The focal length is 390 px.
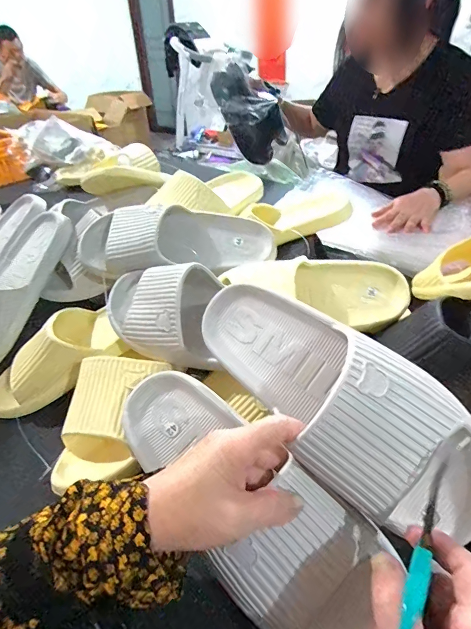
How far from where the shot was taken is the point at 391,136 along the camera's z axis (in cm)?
104.9

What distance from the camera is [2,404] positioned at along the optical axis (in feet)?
1.543

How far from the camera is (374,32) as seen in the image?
960 mm

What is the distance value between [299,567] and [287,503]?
0.053m

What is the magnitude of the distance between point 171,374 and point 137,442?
0.225 ft

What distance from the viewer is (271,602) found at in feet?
0.872

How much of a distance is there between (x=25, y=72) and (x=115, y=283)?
97.59 inches

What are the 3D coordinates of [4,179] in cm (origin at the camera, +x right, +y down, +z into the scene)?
(-72.3, -42.2, 120.8)

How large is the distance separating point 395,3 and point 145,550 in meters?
1.135

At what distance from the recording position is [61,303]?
0.529 meters

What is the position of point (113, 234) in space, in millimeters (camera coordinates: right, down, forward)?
(-160, -105, 508)

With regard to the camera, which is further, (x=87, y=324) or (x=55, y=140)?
(x=55, y=140)

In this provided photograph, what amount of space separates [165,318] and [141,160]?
0.360 meters

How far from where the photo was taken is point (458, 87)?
3.240 feet

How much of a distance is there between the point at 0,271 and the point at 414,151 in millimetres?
1053

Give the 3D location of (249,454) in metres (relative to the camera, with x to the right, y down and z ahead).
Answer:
(0.009, 0.090, 0.251)

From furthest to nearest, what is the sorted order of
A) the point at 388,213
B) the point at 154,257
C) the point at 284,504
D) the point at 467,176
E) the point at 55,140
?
the point at 55,140 > the point at 467,176 > the point at 388,213 > the point at 154,257 > the point at 284,504

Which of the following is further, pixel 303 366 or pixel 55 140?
pixel 55 140

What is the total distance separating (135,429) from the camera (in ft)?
1.181

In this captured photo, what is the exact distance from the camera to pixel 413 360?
388mm

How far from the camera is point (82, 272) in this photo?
54.1cm

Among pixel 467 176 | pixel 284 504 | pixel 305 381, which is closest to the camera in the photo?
pixel 284 504

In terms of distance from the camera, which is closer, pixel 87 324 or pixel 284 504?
pixel 284 504
